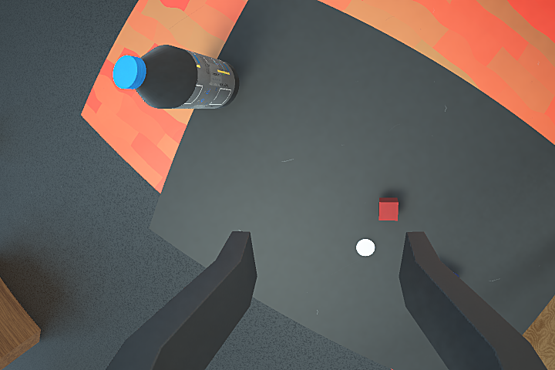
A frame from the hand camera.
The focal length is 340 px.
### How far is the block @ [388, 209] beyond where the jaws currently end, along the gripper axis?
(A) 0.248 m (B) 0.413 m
(A)

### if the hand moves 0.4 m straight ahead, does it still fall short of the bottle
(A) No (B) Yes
(A)

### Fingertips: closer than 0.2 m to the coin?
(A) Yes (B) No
(B)

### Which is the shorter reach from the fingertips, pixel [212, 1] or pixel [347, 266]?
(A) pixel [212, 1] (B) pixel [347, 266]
(B)

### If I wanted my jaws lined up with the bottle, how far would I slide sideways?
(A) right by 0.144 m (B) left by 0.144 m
(B)

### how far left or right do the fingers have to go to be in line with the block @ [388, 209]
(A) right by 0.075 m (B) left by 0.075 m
(A)

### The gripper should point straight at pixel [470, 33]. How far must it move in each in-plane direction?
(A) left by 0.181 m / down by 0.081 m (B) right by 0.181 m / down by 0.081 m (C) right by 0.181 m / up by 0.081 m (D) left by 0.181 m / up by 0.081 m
(C)

